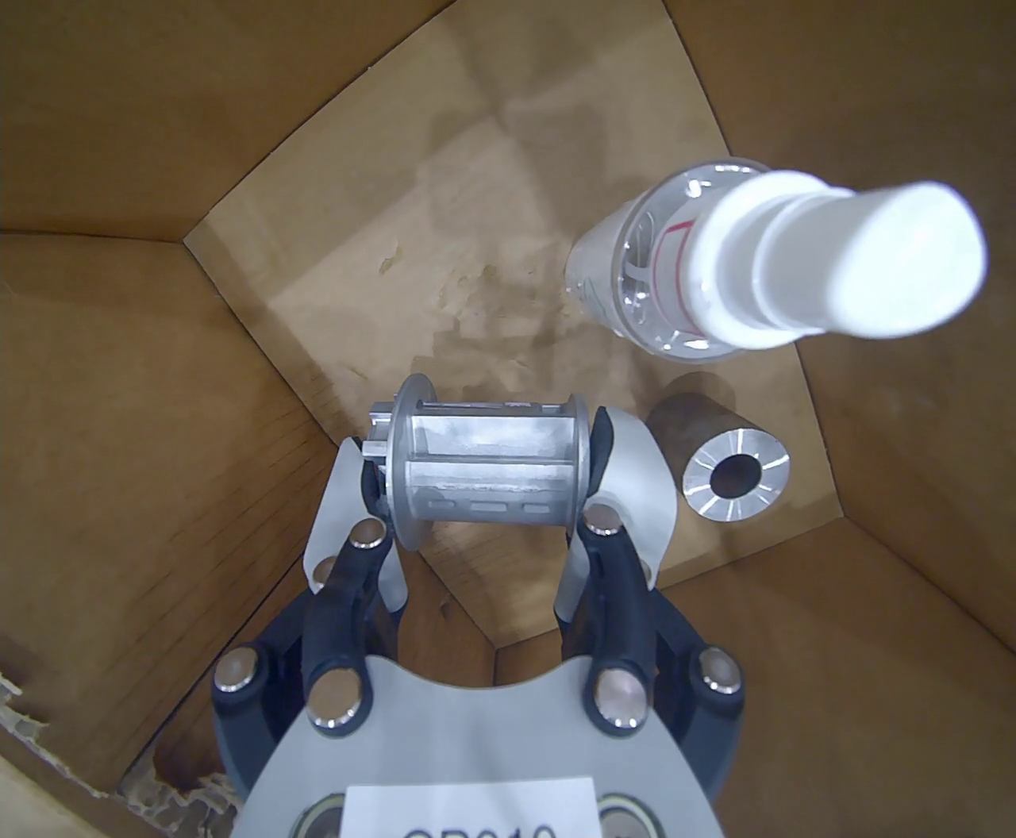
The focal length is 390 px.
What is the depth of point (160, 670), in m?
0.097
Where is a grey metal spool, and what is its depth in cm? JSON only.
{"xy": [493, 443], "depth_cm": 10.5}
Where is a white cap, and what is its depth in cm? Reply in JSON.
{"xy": [713, 262], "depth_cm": 6.1}
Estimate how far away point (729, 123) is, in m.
0.129
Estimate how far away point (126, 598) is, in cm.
9.8
